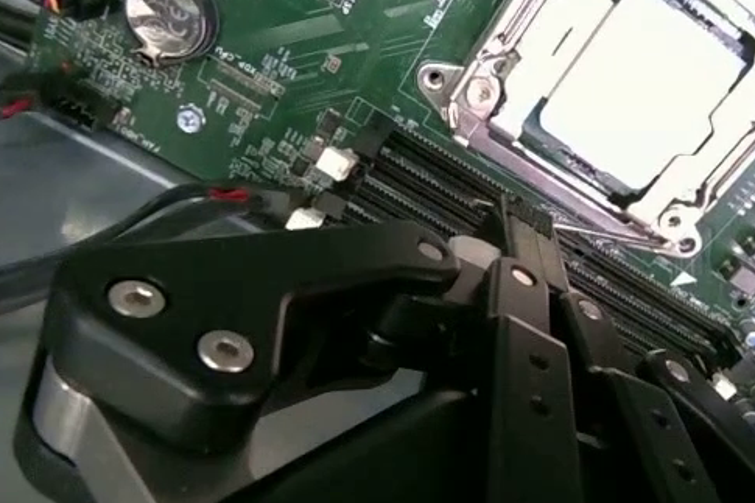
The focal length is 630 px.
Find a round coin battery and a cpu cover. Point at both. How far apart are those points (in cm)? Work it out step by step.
Round coin battery: pixel (173, 14), depth ≈ 15.5 cm
Cpu cover: pixel (747, 102), depth ≈ 16.7 cm
Offset in the image plane ≈ 15.0 cm
Depth offset = 16.7 - 15.5 = 1.2 cm
Distance = √(offset in the image plane² + depth offset²) = √(15.0² + 1.2²) = 15.0 cm
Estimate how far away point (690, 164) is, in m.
0.18
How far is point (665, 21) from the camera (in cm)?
15.5
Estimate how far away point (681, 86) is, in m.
0.16
